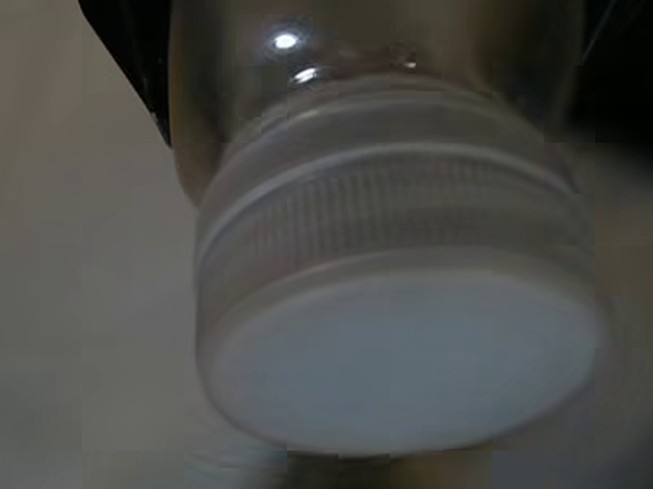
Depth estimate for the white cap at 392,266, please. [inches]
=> roughly 2.2 in
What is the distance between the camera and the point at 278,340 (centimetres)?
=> roughly 6.1 cm
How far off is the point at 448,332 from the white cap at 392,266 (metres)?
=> roughly 0.011 m
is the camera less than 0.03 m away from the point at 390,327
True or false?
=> false
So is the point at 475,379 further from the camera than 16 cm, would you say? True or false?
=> false
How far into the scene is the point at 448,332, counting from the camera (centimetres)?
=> roughly 6.3 cm
